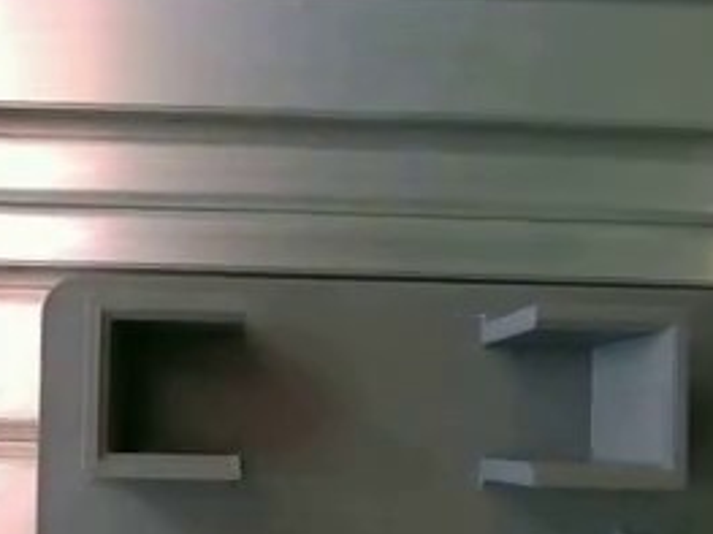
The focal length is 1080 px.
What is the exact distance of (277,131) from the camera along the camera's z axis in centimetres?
27.8

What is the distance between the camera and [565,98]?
29.0 centimetres

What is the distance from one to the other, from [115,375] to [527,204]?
4.57 inches

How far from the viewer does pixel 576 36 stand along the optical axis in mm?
292

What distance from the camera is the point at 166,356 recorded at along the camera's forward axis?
0.850 feet

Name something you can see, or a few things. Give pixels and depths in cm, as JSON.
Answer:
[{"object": "grey fixture plate", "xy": [399, 462], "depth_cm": 26.4}]

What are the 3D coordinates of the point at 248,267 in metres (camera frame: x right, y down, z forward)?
(-0.027, 0.000, 0.271)

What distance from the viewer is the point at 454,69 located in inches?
11.26

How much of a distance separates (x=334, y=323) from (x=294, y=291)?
0.013 m

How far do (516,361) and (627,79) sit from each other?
78mm

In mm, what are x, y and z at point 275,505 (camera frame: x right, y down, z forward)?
(-20, 58, 257)

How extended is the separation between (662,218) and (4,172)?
0.167 m

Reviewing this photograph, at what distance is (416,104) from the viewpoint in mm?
283

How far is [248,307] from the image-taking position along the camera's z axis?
10.41 inches

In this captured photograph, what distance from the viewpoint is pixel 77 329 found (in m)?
0.256
